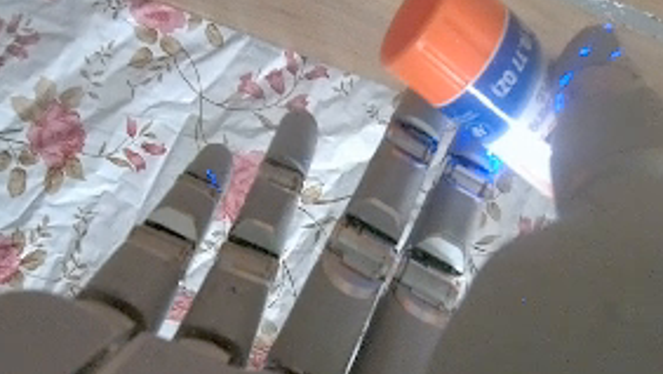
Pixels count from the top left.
Q1. I'm wondering how far the spot at pixel (x=172, y=50) is from the spot at pixel (x=311, y=238). [centimetres] Just the number.
A1. 22.3

Q2. Using depth, how far is the spot at pixel (x=295, y=99) from the spot at pixel (x=205, y=62), in centimetres? Just the number.
A2. 9.6

Q3. How far is the spot at pixel (x=88, y=248) from the spot at pixel (x=19, y=15), in centimetres? Just the number.
A3. 21.5

Q4. How far back from the lens is the spot at pixel (x=311, y=238), in centimetres? Just the number.
A4. 55.1

Q5. From where this photo was taken, how far away is the spot at pixel (x=205, y=62), in centimetres? Just the number.
A5. 54.8

Q6. What's the depth of the spot at pixel (x=295, y=99) in this frame, in centimetres? Just the number.
A6. 55.7

Q7. Guess how far the spot at pixel (x=172, y=50) is from the lens. [centimetres] Just the number.
A7. 54.4

